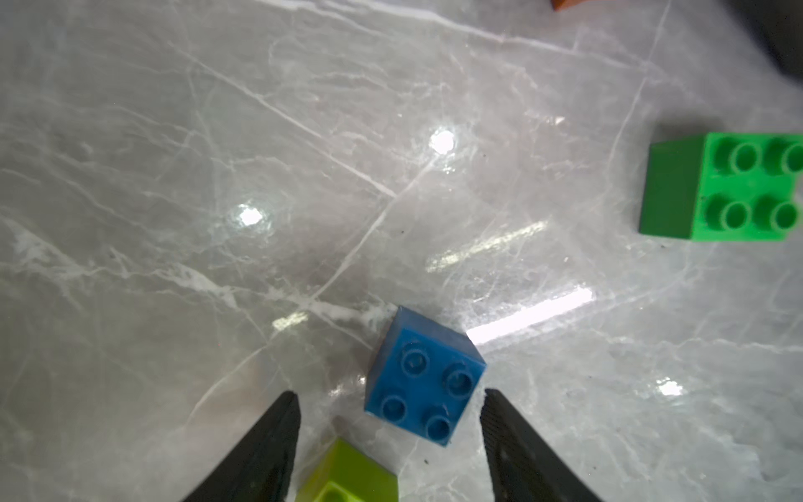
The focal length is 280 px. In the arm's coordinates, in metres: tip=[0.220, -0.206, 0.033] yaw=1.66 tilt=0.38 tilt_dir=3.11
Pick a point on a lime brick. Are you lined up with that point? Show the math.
Lime brick: pixel (347, 474)
Spot straight below the gripper: (393, 405)
Gap right in the picture: about -0.017 m
Gap up in the picture: about -0.030 m
Picture right, in the arm's axes = (cos(yaw), sin(yaw)) = (cos(1.66), sin(1.66)) = (-0.089, 0.996)
Picture up, in the arm's axes = (-sin(yaw), cos(yaw)) = (-0.996, -0.089)
Move = gap right * picture right + gap up * picture up = -0.017 * (-0.089, 0.996) + (-0.030) * (-0.996, -0.089) = (0.031, -0.014) m
New position = tip + move = (0.220, -0.206) + (0.031, -0.014) = (0.251, -0.220) m
Length of the move = sqrt(0.031^2 + (-0.014)^2) = 0.034 m
Lined up (within 0.02 m)? 0.034 >= 0.02, so no
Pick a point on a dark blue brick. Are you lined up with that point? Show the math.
Dark blue brick: pixel (423, 387)
Spot straight below the gripper: (393, 405)
Gap right in the picture: about 0.010 m
Gap up in the picture: about 0.006 m
Picture right, in the arm's axes = (cos(yaw), sin(yaw)) = (cos(1.66), sin(1.66)) = (-0.089, 0.996)
Picture up, in the arm's axes = (-sin(yaw), cos(yaw)) = (-0.996, -0.089)
Move = gap right * picture right + gap up * picture up = 0.010 * (-0.089, 0.996) + 0.006 * (-0.996, -0.089) = (-0.007, 0.009) m
New position = tip + move = (0.220, -0.206) + (-0.007, 0.009) = (0.213, -0.197) m
Length of the move = sqrt((-0.007)^2 + 0.009^2) = 0.011 m
Lined up (within 0.02 m)? 0.011 < 0.02, so yes
